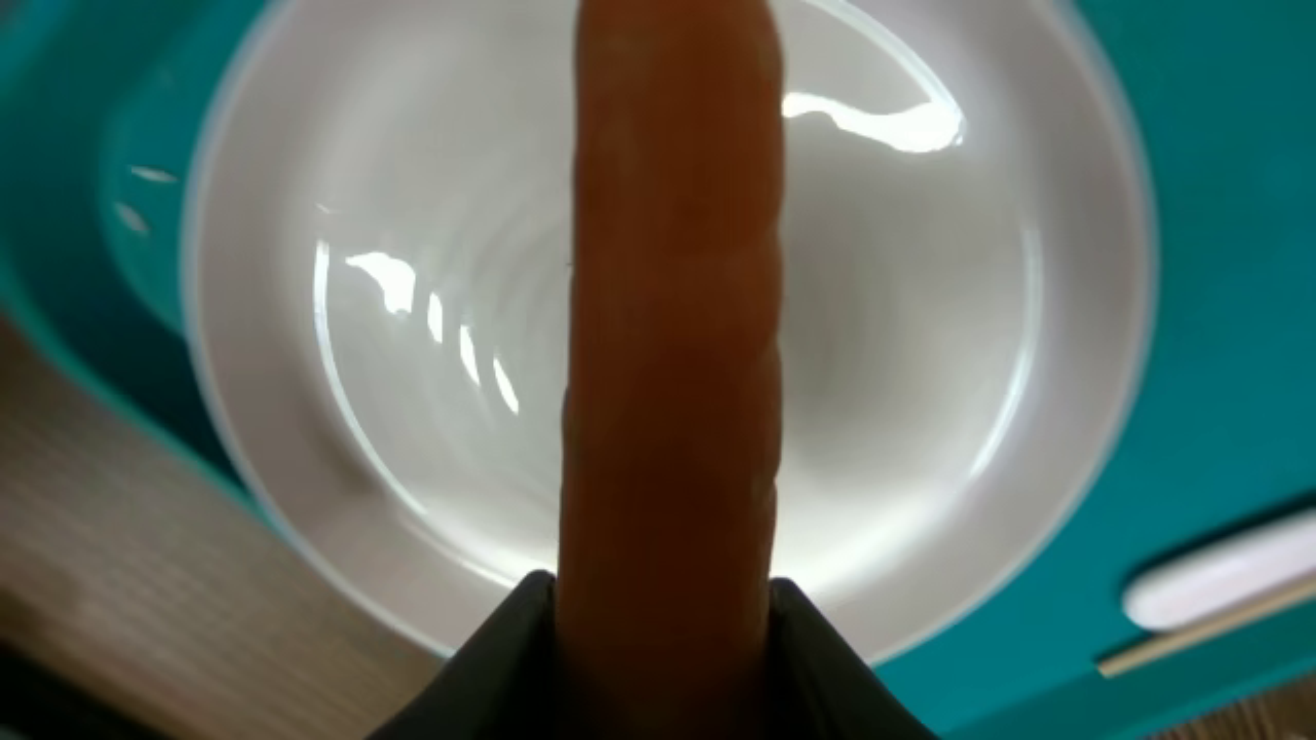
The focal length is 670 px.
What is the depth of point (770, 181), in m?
0.07
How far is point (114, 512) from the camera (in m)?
0.18
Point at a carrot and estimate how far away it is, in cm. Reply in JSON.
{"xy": [673, 387], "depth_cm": 7.0}
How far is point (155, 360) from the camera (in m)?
0.15
